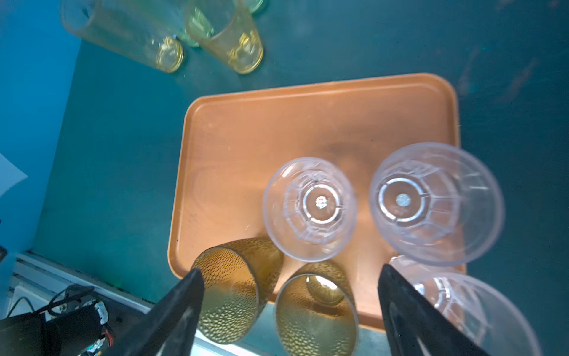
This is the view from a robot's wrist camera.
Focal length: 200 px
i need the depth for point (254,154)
302 mm
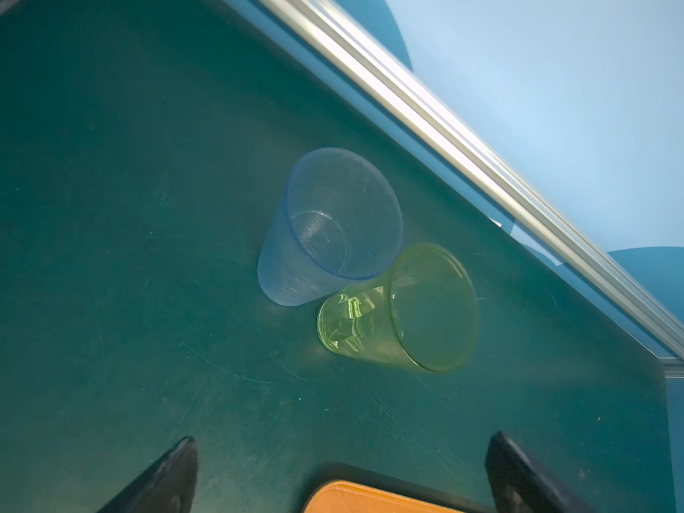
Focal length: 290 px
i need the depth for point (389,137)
416 mm
